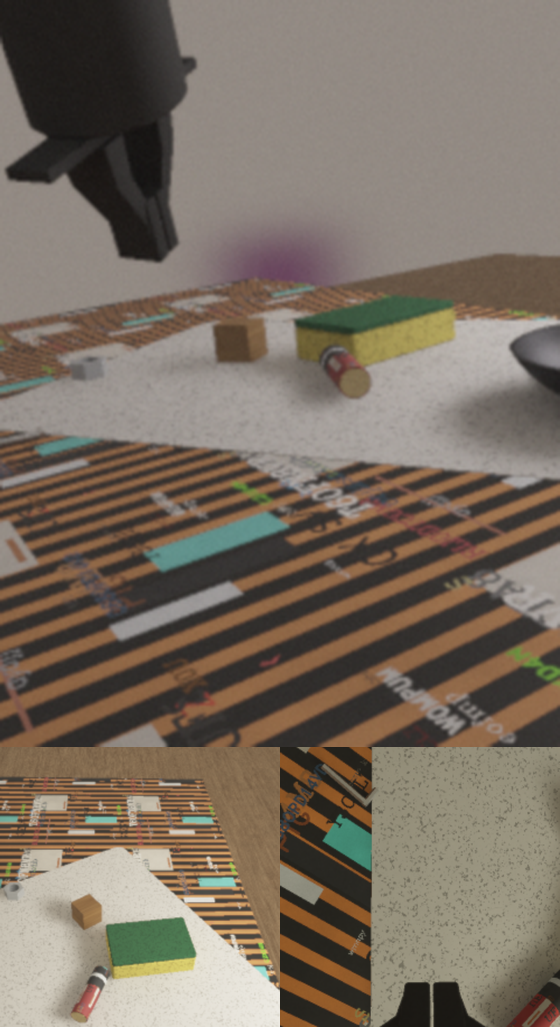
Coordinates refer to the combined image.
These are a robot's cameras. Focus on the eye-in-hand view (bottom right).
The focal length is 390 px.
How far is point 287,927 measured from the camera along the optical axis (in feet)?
0.778

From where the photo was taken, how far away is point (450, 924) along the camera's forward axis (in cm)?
27.7

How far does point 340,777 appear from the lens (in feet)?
0.808

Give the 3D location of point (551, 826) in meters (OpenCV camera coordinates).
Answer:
(0.107, -0.049, 0.311)

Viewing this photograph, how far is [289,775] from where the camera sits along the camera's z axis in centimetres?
23.8

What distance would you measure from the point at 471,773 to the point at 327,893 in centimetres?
13.6

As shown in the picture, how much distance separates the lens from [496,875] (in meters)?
0.291

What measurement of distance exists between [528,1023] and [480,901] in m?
0.091

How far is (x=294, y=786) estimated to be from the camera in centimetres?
23.9

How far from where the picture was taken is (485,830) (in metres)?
0.288

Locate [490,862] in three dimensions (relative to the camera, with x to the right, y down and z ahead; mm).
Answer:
(52, -18, 289)

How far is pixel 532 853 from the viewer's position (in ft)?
0.996

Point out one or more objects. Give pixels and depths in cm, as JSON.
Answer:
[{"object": "battery", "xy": [543, 1009], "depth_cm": 28.2}, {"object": "hex key", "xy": [350, 787], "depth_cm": 24.7}]
